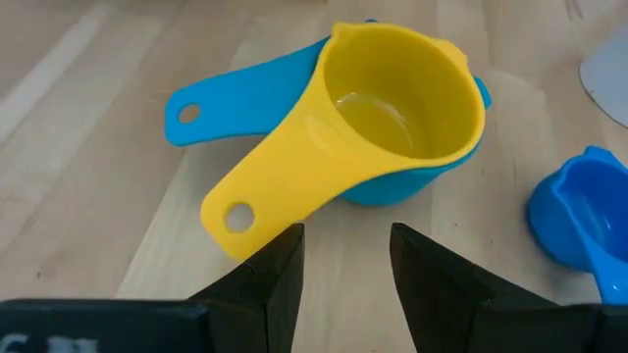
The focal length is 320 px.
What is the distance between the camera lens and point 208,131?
128 mm

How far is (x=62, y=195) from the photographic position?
146 mm

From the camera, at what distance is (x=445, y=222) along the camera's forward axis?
18.3 cm

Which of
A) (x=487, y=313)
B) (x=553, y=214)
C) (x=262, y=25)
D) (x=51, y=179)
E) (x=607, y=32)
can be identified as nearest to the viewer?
(x=487, y=313)

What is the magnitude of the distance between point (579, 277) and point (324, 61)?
19.1 centimetres

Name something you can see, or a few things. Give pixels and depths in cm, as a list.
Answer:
- light blue cup [254,98]: 13.2 cm
- yellow measuring cup [382,117]: 18.0 cm

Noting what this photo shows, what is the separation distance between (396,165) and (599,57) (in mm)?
269

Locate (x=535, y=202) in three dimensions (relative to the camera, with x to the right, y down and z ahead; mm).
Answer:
(127, 13, 184)

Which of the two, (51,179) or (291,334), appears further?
(51,179)

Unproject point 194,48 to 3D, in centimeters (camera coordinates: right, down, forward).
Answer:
(-7.9, -8.5, 20.3)

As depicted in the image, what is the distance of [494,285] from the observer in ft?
0.210

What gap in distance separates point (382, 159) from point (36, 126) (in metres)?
0.171

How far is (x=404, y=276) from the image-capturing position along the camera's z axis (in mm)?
91

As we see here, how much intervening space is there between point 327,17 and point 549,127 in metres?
0.189

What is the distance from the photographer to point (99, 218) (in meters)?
0.145

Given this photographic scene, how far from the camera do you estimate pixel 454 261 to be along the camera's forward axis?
76 mm

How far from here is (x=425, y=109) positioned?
17.0cm
